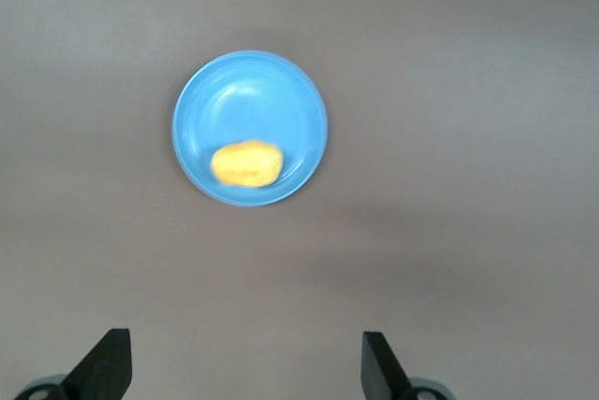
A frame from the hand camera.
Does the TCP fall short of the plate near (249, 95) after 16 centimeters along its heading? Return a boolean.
true
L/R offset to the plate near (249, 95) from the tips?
left by 2.0 centimeters
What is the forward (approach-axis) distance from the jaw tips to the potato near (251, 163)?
33.7 centimeters
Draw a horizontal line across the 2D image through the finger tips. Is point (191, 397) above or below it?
below
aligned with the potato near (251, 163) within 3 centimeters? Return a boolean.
false
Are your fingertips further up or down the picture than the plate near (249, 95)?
down
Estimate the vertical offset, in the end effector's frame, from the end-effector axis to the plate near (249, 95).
up by 15.0 centimeters
